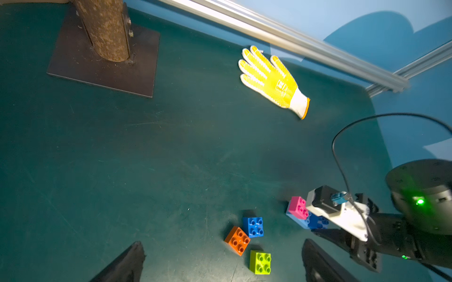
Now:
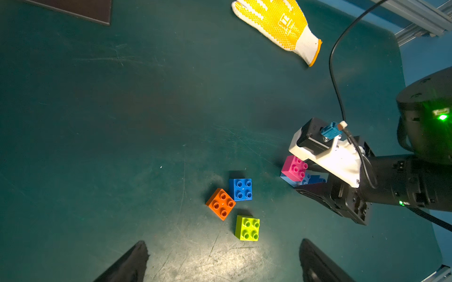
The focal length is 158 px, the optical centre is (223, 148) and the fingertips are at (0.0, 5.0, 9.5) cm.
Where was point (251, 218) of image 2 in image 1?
[263, 253]
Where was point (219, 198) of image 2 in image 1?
[237, 235]
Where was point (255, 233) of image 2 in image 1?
[267, 267]
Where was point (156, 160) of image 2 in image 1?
[184, 204]
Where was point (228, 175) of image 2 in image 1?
[242, 214]
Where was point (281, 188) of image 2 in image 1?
[286, 224]
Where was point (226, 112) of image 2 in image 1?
[238, 160]
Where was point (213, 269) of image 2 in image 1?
out of view
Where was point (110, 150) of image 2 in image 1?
[149, 196]
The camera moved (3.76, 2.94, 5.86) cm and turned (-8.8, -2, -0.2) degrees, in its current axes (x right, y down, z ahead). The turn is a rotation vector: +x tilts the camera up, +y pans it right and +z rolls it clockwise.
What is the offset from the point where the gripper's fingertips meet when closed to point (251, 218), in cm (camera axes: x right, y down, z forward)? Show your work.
In image 1: (263, 253)
Lens distortion: small
With the camera's turn undone = (263, 253) rotated by (8.8, 2, 0.2) degrees = (265, 222)
Shift in x = 265 − 251 = 14 px
Pixels from centre = 265 − 223 = 42 px
Depth = (focal length × move right − pixels from centre × move ahead) ÷ shift = (158 × 3.76 − 42 × 5.86) ÷ 14 = (594.08 − 246.12) ÷ 14 = 347.96 ÷ 14 = 24.9 cm
Right of the camera ≈ 4.5 cm
Down from the camera ≈ 10.3 cm
Offset = (right, down, depth) − fingertips = (4.5, 10.3, 24.9) − (0.0, 5.0, 9.5) = (4.5, 5.3, 15.4) cm
Between the fingers? no
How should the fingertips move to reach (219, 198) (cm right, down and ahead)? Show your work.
In image 1: (237, 235)
Lens distortion: small
With the camera's turn undone = (237, 235) rotated by (8.8, 2, 0.2) degrees = (241, 206)
Shift in x = 241 − 219 = 22 px
Pixels from centre = 241 − 223 = 18 px
Depth = (focal length × move right − pixels from centre × move ahead) ÷ shift = (158 × 3.76 − 18 × 5.86) ÷ 22 = (594.08 − 105.48) ÷ 22 = 488.6 ÷ 22 = 22.2 cm
Right of the camera ≈ -0.5 cm
Down from the camera ≈ 6.5 cm
Offset = (right, down, depth) − fingertips = (-0.5, 6.5, 22.2) − (0.0, 5.0, 9.5) = (-0.5, 1.5, 12.7) cm
Between the fingers? no
